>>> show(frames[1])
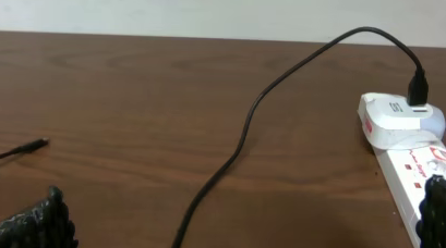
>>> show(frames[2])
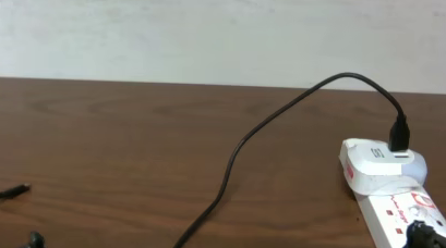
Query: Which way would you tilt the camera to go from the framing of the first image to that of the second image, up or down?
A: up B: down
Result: A
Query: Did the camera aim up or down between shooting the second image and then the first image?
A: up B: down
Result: B
